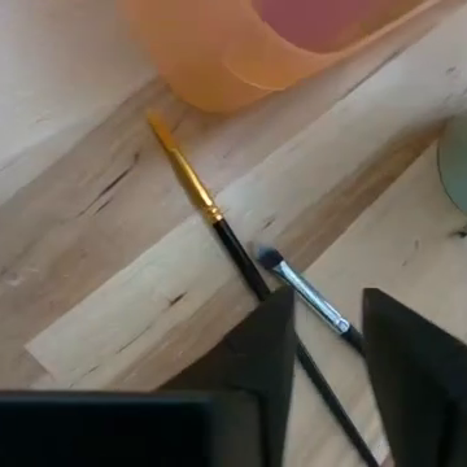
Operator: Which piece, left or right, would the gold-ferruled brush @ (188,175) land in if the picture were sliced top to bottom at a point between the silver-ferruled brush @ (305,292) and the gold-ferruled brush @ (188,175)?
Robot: left
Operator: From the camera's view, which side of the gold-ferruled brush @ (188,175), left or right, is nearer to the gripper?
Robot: right
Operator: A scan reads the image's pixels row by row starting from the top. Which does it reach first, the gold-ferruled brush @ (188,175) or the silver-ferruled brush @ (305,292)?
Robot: the gold-ferruled brush
